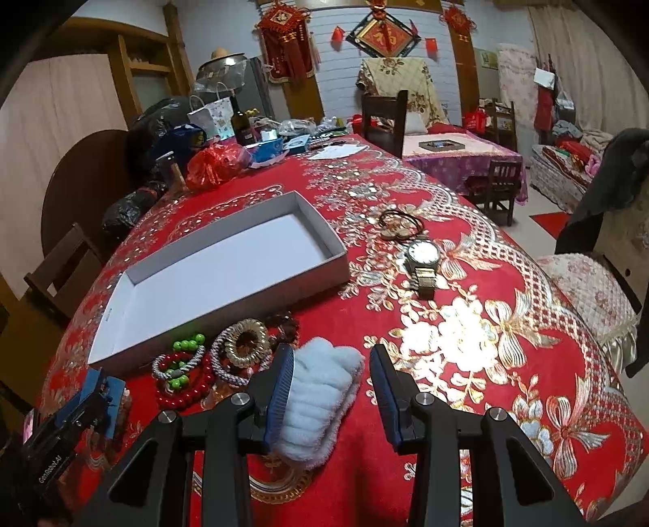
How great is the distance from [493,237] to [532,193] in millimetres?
2542

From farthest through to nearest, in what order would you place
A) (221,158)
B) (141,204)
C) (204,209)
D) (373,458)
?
(141,204) > (221,158) > (204,209) > (373,458)

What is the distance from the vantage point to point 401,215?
0.319 meters

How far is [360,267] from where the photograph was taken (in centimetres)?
26.0

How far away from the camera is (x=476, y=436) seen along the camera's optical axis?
60 mm

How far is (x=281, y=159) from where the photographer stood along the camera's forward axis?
0.710m

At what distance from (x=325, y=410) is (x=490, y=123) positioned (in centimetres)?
339.1

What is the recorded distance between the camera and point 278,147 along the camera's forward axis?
27.23 inches

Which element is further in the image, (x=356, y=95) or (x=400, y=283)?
(x=356, y=95)

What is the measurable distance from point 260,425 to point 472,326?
0.178 m

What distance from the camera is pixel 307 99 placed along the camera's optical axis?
6.905 ft

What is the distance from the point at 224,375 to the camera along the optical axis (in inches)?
6.99

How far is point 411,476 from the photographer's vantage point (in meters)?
0.112

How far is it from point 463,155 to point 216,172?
64.36 inches

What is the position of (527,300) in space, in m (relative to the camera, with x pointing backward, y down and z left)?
(-0.179, 0.011, -0.187)

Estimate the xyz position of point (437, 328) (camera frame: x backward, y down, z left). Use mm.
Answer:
(-186, 32, -89)

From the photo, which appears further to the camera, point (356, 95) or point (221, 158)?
point (356, 95)

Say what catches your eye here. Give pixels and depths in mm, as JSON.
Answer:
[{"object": "silver metal wristwatch", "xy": [423, 260], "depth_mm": 230}, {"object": "pale blue fluffy scrunchie", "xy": [321, 385], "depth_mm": 133}]
